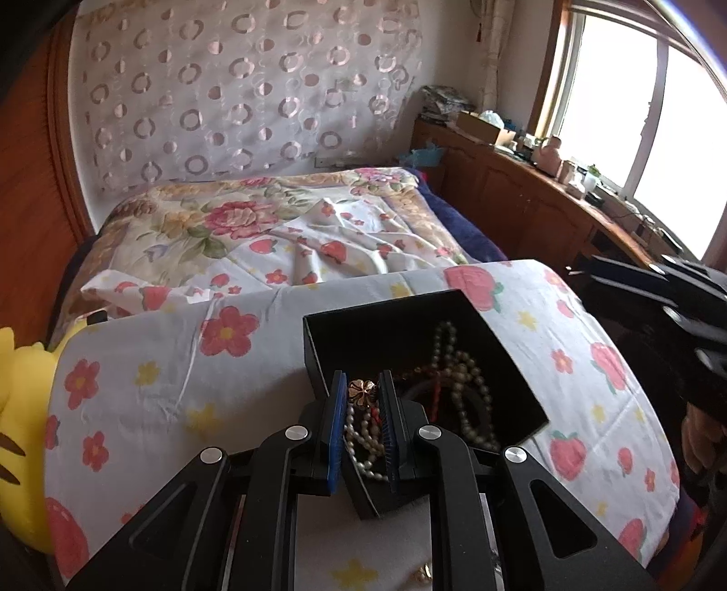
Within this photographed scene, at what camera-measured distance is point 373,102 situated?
1.539m

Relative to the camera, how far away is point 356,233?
2.676 ft

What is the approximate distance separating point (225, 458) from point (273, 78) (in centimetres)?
192.0

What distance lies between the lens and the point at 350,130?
5.429 ft

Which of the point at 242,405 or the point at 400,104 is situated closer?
the point at 242,405

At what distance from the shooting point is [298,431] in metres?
0.079

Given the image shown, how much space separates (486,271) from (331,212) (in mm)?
635

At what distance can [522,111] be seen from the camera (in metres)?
1.314

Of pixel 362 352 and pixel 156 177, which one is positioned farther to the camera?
pixel 156 177

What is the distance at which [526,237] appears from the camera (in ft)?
4.123

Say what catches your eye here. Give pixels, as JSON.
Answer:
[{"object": "gold ring", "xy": [423, 573]}, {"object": "pearl strand", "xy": [364, 443]}, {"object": "pale bead necklace", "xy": [459, 373]}]

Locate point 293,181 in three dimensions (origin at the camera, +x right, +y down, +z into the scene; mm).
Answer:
(-296, -542, 1074)

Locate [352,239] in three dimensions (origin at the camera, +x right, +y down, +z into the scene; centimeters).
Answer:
(-3.1, -20.0, 79.0)

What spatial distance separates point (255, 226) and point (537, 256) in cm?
130.9

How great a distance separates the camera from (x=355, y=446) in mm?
169

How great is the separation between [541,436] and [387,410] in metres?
0.192

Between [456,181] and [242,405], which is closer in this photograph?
[242,405]

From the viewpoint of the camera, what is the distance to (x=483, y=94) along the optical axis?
1.395 metres
